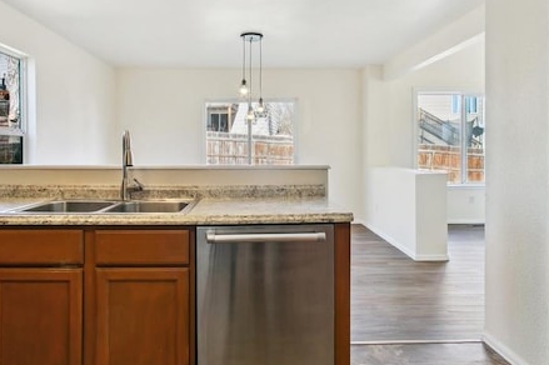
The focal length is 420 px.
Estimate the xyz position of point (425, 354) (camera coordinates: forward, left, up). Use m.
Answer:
(2.59, -0.89, -1.01)

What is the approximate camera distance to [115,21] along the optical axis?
423cm

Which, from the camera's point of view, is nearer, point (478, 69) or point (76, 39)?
point (76, 39)

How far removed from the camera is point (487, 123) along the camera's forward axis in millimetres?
2626

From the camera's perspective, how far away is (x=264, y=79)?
6792mm

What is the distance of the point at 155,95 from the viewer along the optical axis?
22.2 ft

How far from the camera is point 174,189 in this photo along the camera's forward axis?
2545 mm

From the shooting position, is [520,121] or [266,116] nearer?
[520,121]

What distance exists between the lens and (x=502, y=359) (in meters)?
2.50

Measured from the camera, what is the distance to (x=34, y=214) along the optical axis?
6.18 feet

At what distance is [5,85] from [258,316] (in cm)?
340

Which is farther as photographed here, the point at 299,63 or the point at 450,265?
the point at 299,63

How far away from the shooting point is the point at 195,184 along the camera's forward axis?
2.56 meters

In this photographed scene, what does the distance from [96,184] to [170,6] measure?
205cm

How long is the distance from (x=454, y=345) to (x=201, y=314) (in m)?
1.69

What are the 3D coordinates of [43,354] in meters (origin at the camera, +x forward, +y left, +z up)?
(1.90, 1.03, -0.76)

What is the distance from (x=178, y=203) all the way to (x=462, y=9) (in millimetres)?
3229

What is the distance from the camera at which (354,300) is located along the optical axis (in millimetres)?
3470

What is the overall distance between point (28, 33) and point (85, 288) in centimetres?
327

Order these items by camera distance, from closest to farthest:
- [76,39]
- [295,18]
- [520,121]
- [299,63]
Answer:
1. [520,121]
2. [295,18]
3. [76,39]
4. [299,63]

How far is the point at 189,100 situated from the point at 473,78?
4.62 m

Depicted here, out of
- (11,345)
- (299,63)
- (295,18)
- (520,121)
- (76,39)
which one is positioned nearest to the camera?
(11,345)

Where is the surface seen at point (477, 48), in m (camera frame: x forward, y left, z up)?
(6.62, -3.18, 2.12)
